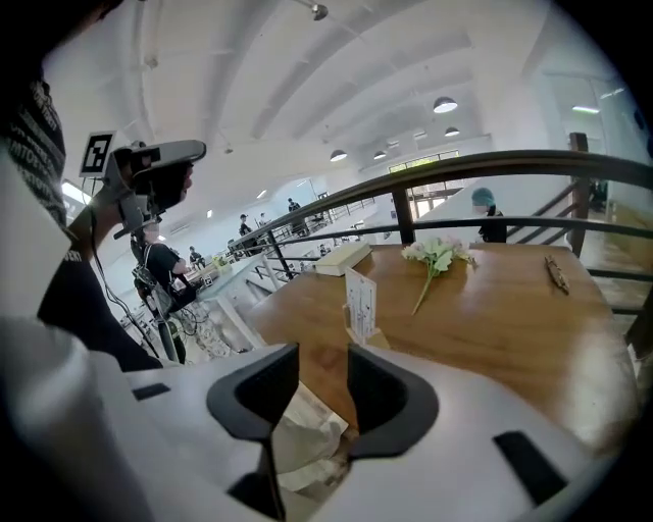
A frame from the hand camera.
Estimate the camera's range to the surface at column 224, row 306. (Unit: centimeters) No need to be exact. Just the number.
104
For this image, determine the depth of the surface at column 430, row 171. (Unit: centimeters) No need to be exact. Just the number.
43
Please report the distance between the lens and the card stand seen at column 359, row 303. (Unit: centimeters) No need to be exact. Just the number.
24
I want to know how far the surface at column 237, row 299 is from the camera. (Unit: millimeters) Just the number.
2818
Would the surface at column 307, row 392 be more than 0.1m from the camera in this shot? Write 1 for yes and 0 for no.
1
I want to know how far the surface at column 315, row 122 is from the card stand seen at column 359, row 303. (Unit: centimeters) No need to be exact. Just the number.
548
